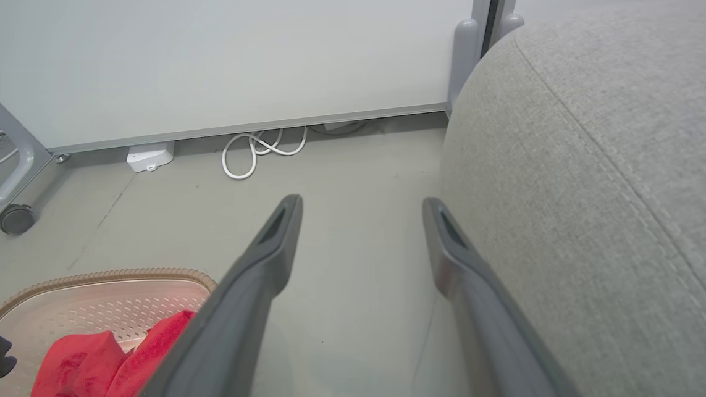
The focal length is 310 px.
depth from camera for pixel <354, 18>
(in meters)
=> It's roughly 0.491 meters from the lens.
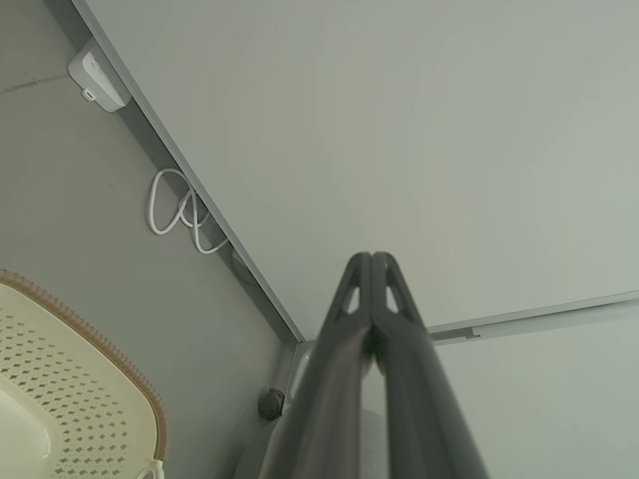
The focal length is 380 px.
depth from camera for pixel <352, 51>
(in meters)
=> It's roughly 0.556 meters from the lens.
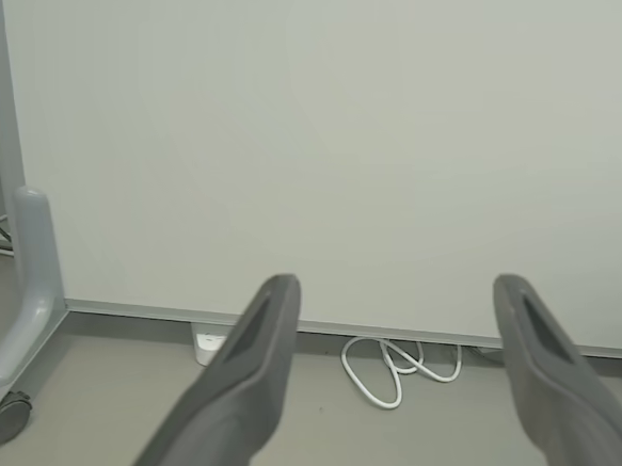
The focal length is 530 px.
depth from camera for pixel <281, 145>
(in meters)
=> It's roughly 0.652 meters from the lens.
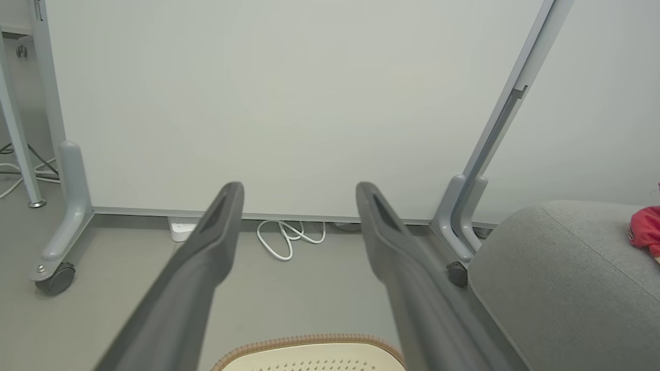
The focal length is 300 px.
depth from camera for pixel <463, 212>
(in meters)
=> It's roughly 0.926 meters from the lens.
